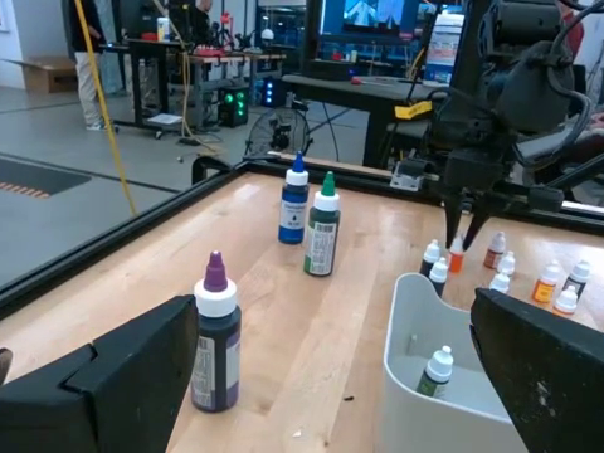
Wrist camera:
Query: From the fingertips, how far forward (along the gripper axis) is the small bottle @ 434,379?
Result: 13.5 centimetres
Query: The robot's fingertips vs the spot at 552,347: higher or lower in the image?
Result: higher
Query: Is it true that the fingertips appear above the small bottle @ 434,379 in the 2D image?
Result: yes
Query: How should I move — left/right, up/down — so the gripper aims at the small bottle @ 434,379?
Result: 8.8 centimetres right, 14.0 centimetres down
